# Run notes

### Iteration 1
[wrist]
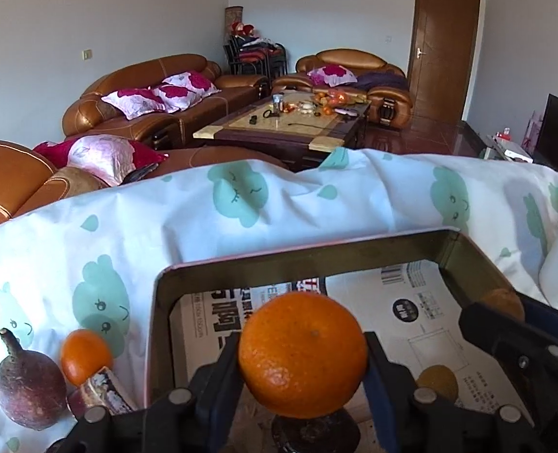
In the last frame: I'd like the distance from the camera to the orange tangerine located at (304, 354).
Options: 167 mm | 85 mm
85 mm

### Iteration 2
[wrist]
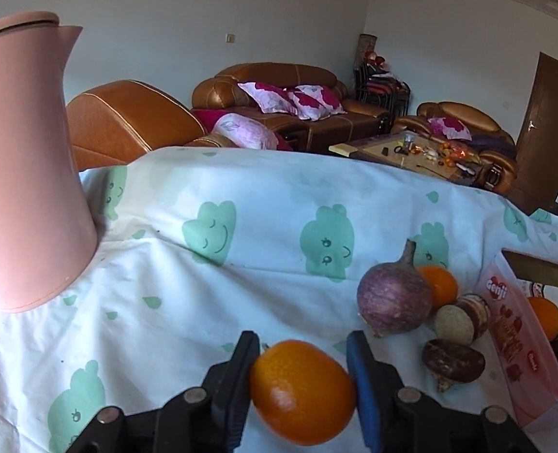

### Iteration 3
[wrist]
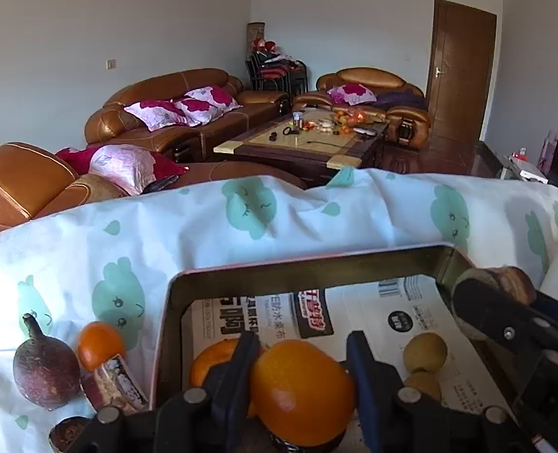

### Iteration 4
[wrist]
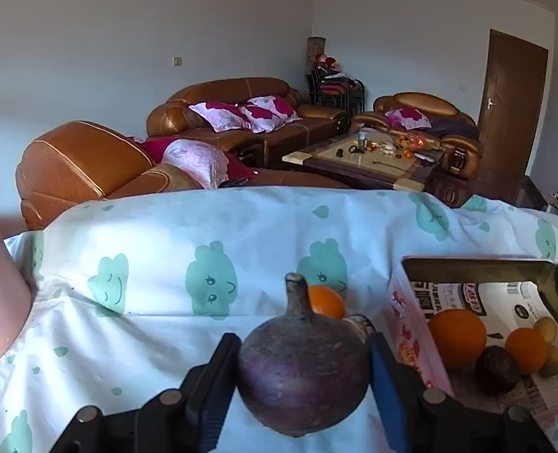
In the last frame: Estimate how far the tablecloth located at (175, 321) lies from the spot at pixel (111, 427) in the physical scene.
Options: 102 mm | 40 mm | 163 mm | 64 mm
163 mm
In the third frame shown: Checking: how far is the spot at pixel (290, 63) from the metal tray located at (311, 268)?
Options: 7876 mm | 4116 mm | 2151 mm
4116 mm
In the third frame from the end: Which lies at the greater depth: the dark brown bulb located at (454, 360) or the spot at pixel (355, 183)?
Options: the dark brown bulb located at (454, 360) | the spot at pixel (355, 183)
the spot at pixel (355, 183)
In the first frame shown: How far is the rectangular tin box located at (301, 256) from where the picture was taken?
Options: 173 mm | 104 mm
173 mm
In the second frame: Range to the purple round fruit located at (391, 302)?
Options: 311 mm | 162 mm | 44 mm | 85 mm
162 mm
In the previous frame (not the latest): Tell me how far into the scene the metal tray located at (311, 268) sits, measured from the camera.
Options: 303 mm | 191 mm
191 mm
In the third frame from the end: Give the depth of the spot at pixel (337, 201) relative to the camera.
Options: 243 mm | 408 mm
243 mm
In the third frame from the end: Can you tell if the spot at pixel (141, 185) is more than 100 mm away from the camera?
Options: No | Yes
Yes
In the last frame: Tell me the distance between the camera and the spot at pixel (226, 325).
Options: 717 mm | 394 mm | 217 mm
217 mm
